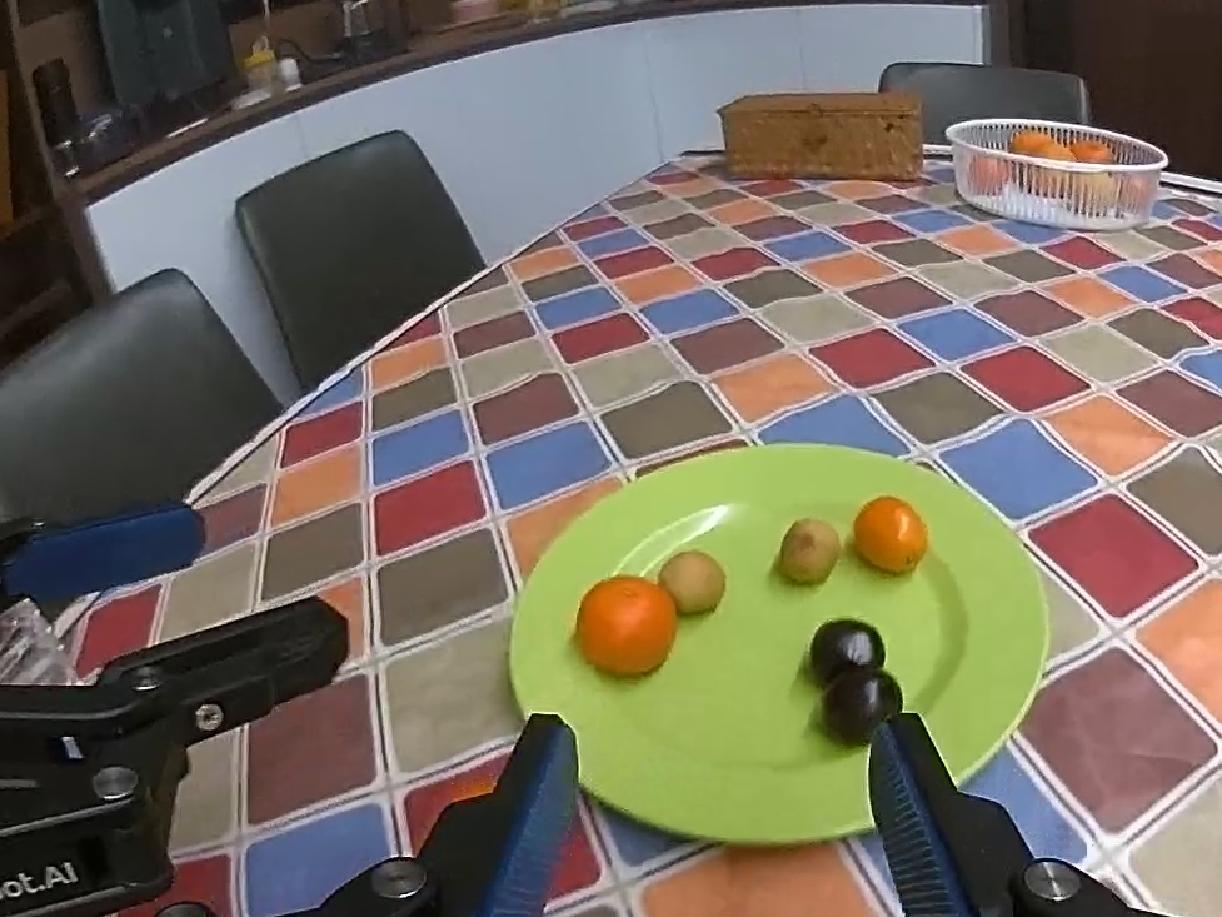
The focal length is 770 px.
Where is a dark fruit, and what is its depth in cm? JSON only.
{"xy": [861, 698], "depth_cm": 26.0}
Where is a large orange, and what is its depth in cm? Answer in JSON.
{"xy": [624, 631], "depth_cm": 29.0}
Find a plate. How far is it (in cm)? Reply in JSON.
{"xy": [714, 743], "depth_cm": 27.6}
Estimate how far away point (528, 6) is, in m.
1.708
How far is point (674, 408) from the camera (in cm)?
47.5
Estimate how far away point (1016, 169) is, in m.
0.714
